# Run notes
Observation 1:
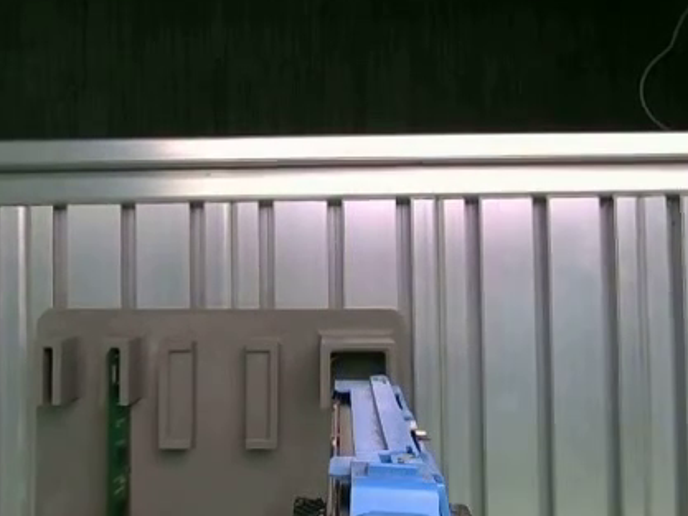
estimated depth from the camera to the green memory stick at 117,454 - 35.1 centimetres
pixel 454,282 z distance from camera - 37.9 centimetres
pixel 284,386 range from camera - 36.6 centimetres
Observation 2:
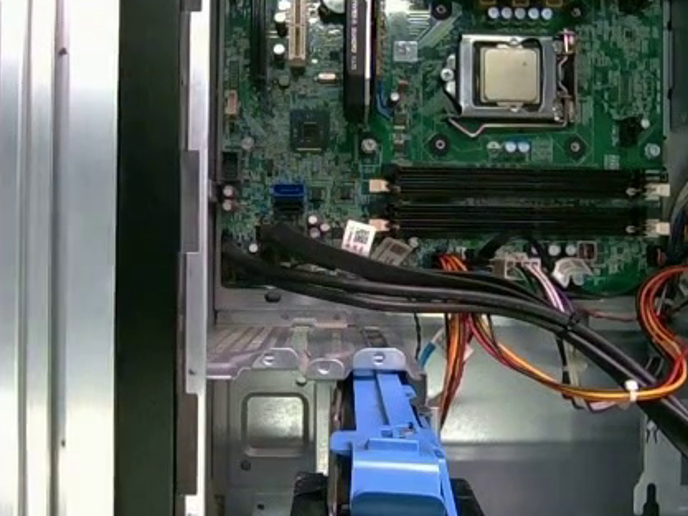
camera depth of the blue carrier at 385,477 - 12.3 centimetres
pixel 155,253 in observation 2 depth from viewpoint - 19.8 centimetres
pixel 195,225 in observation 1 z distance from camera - 37.7 centimetres
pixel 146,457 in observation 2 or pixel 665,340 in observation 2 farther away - pixel 665,340 in observation 2
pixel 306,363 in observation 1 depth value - 36.7 centimetres
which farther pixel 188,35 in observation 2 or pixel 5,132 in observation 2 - pixel 5,132 in observation 2
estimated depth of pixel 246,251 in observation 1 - 37.7 centimetres
